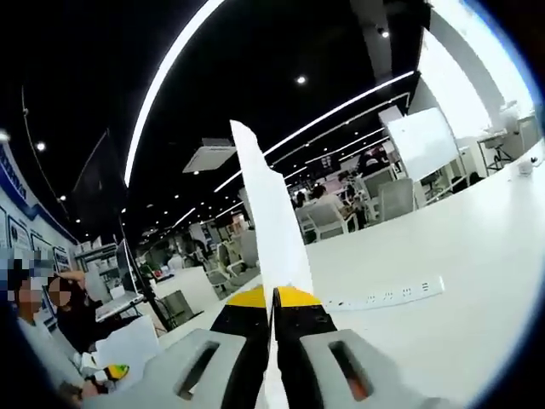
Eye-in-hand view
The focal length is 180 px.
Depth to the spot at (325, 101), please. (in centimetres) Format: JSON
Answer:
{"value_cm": 334.1}
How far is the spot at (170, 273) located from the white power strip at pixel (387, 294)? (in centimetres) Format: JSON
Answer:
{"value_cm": 289.5}
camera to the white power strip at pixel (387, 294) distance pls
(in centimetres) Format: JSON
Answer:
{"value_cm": 29.4}
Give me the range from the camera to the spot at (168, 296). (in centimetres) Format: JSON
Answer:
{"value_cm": 160.8}
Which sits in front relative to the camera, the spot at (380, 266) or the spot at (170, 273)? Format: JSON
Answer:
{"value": "spot at (380, 266)"}
